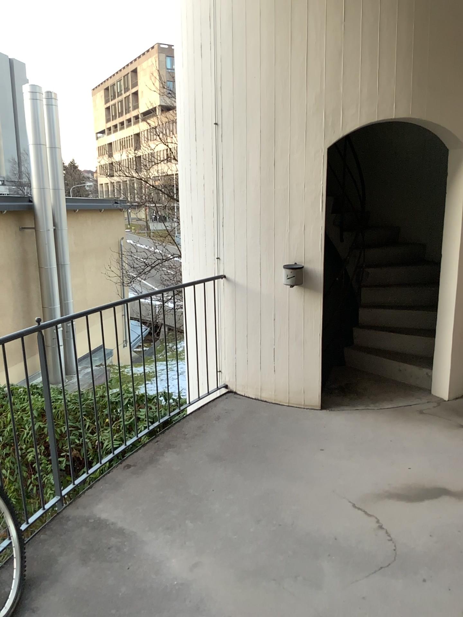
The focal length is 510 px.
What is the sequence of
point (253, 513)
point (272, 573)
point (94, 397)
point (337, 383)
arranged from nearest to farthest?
point (272, 573) < point (253, 513) < point (94, 397) < point (337, 383)

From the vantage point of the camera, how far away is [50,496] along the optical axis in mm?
2727

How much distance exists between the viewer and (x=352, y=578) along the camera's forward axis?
2.22 m

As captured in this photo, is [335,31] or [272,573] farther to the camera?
[335,31]

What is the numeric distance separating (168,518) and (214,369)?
208cm

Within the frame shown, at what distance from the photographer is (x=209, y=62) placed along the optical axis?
4070 mm

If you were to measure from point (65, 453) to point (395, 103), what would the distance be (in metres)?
3.14

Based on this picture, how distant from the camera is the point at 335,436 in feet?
11.7

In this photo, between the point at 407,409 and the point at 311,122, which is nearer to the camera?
the point at 311,122

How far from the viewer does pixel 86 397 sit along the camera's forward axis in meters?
3.00

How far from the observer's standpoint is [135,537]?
8.16 ft

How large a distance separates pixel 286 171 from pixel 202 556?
264cm

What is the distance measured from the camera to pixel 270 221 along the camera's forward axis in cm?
392

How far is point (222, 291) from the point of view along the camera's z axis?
4332mm

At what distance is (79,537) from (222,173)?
9.22 feet

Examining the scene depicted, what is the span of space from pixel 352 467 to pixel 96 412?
1.60 m

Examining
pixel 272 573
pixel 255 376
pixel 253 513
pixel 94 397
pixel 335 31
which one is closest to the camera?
pixel 272 573

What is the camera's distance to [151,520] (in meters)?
2.62

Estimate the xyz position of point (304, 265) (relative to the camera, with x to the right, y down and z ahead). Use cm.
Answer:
(55, -28, 387)

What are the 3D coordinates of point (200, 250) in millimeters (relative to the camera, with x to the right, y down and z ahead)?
(-263, -443, 4430)

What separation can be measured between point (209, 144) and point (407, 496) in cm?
296

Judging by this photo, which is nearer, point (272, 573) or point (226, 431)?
point (272, 573)

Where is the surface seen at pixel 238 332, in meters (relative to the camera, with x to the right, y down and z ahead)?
(0.07, 0.26, 4.25)
